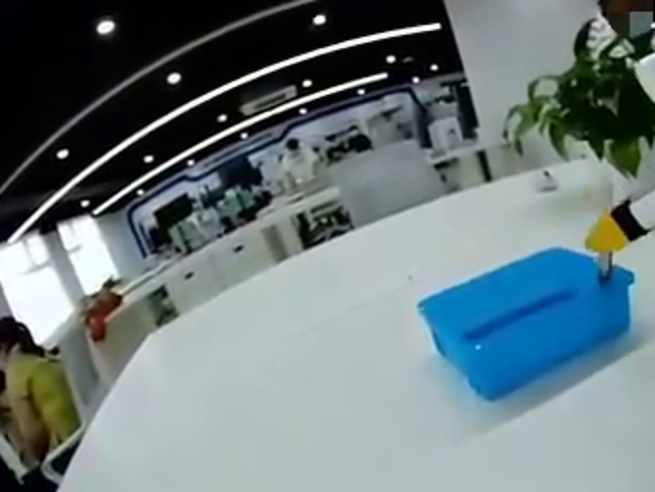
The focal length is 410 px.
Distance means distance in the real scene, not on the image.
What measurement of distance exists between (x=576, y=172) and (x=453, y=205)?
0.374 meters

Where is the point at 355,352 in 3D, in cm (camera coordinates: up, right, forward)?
(-11.9, 3.1, 44.9)

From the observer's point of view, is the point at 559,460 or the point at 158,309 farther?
the point at 158,309

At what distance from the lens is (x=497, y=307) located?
1.215 ft

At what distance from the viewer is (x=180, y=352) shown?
2.582 ft

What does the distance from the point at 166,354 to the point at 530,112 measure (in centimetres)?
87.5

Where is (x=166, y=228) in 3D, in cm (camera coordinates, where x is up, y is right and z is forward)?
(36.4, -223.4, 532.6)

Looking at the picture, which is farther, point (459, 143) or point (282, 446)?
point (459, 143)

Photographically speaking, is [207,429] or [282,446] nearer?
[282,446]

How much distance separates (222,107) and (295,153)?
124.1 centimetres

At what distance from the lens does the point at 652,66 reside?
167mm

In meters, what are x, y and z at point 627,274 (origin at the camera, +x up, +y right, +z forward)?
(-0.011, 0.244, 0.270)

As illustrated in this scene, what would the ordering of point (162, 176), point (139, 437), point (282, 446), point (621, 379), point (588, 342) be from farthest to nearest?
point (162, 176) → point (139, 437) → point (282, 446) → point (588, 342) → point (621, 379)

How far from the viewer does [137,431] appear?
52.7 cm

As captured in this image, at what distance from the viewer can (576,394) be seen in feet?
0.774

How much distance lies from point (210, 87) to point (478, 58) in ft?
9.532

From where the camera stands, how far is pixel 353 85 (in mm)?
5103

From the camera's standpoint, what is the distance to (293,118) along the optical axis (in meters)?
5.248

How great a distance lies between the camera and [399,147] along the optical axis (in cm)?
179.7

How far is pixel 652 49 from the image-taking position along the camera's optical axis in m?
0.480

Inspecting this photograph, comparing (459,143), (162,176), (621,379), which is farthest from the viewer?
(162,176)

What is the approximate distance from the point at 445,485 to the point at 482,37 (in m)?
3.594

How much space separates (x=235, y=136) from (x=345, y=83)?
5.031 ft
